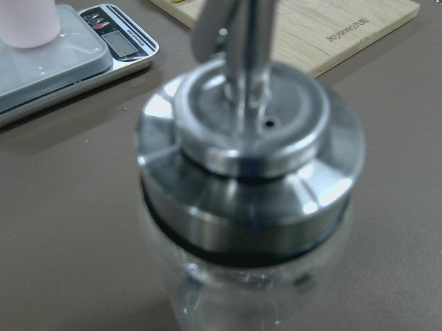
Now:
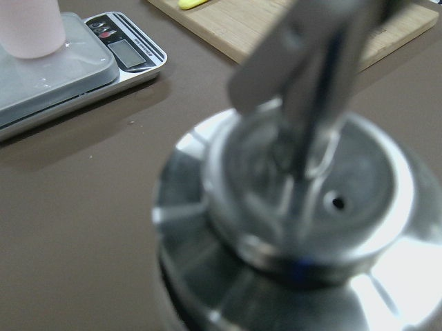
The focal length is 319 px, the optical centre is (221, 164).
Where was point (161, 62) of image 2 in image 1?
[153, 51]
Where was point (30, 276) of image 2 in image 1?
[30, 249]
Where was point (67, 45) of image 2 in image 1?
[62, 35]
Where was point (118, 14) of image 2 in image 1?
[111, 7]
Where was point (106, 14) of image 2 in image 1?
[99, 7]
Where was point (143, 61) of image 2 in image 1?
[136, 50]
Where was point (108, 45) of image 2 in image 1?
[101, 35]
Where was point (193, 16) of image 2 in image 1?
[183, 8]
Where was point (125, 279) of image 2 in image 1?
[119, 251]
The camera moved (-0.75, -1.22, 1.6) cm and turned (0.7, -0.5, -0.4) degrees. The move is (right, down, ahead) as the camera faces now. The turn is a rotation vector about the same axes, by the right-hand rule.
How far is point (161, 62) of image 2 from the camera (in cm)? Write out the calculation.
Same point in image 1: (153, 51)
Lens distortion: small
With the camera's turn undone = (153, 51) rotated by (-0.7, 0.5, 0.4) degrees = (157, 55)
Disparity in y = 55 - 62 = -7 px, too small to triangulate
Depth: about 33.0 cm
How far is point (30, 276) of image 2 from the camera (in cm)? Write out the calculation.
Same point in image 1: (30, 249)
Lens distortion: small
With the camera's turn undone = (30, 249) rotated by (-0.7, 0.5, 0.4) degrees = (33, 251)
Disparity in y = 251 - 276 = -25 px
Pixels from centre = 251 - 164 = 87 px
Depth = (focal length * move down - pixels from centre * move ahead) / disparity = (319 * (-1.22) - 87 * 1.6) / (-25) = (-389.18 - 139.2) / (-25) = -528.38 / (-25) = 21.1 cm
